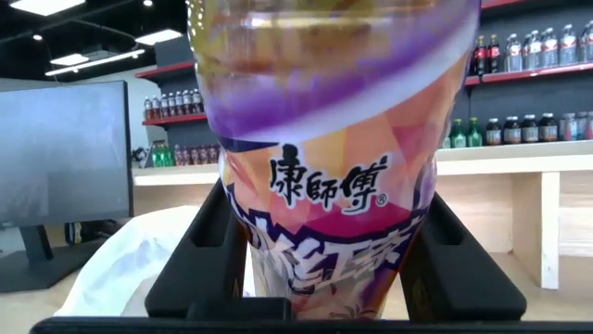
shallower of the surface at (x=320, y=203) and the surface at (x=61, y=36): the surface at (x=320, y=203)
the bottle at pixel (x=324, y=167) camera distance: 6.5 centimetres
sensor-to-surface at (x=380, y=277) distance: 8.7 centimetres
distance camera to the surface at (x=128, y=55): 412.5 centimetres
the surface at (x=487, y=218) observed depth: 49.2 centimetres
the surface at (x=537, y=58) camera depth: 156.4 centimetres
point-to-point distance the bottle at pixel (x=324, y=167)–the surface at (x=128, y=55): 491.4 centimetres
the surface at (x=336, y=246) observed depth: 7.5 centimetres
